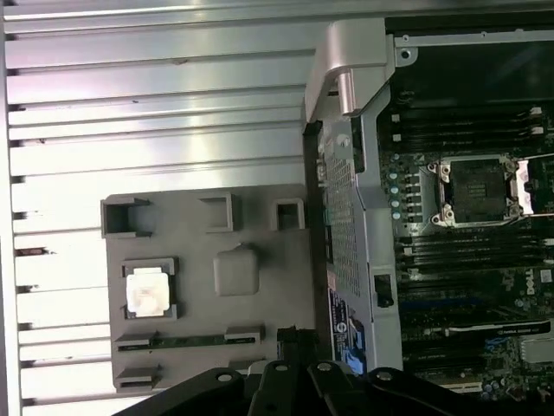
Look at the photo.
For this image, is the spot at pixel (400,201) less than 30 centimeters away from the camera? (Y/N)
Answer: N.
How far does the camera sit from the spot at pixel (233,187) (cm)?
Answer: 37.0
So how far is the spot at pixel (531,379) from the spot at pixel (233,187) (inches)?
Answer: 14.8
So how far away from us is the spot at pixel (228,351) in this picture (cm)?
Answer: 36.1
